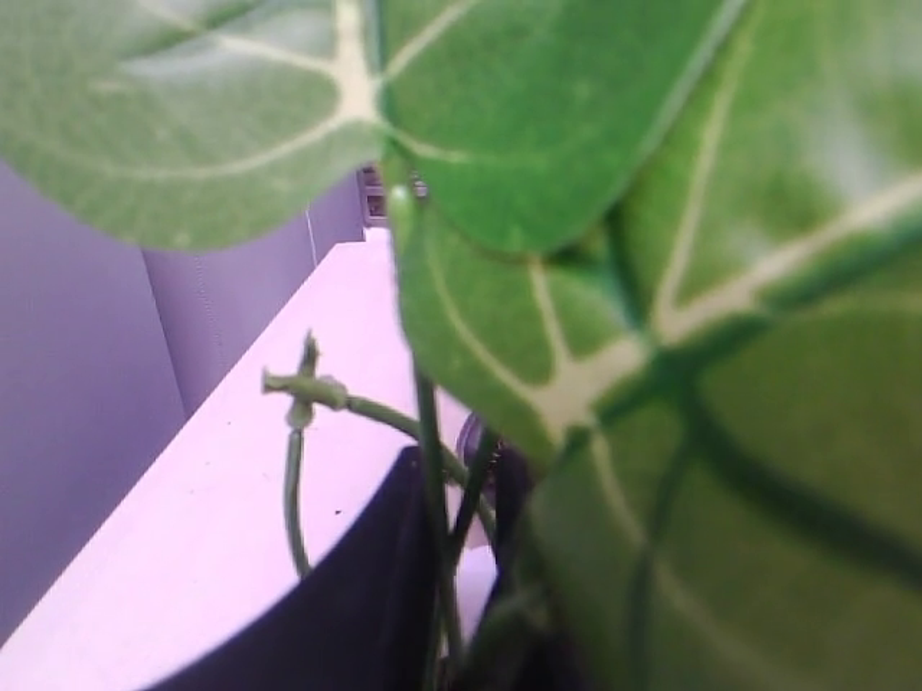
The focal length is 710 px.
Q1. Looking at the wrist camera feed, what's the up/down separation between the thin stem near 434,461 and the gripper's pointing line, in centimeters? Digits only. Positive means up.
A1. +1.3

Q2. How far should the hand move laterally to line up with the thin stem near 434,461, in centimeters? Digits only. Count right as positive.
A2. -0.5

